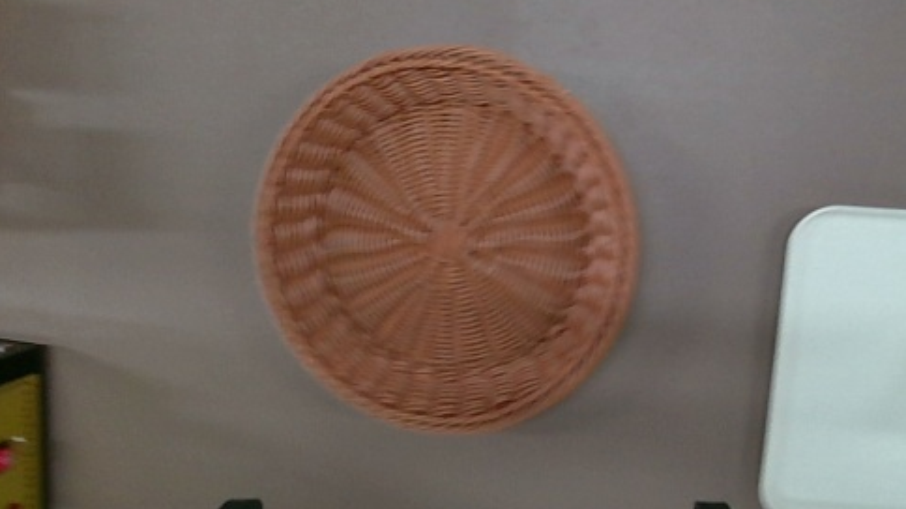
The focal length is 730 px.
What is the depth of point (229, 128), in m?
0.603
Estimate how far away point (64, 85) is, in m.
0.610
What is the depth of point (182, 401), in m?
0.647
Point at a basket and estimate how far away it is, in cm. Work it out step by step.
Position in the image: (448, 232)
Opposite edges: (445, 47), (445, 431)
Apparent size = 431 - 47 = 384 px
Physical size ≈ 29.1 cm
Depth = focal length × physical size / apparent size = 730 × 29.1 / 384 = 55.3 cm
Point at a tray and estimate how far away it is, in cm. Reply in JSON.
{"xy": [884, 311], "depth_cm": 57.5}
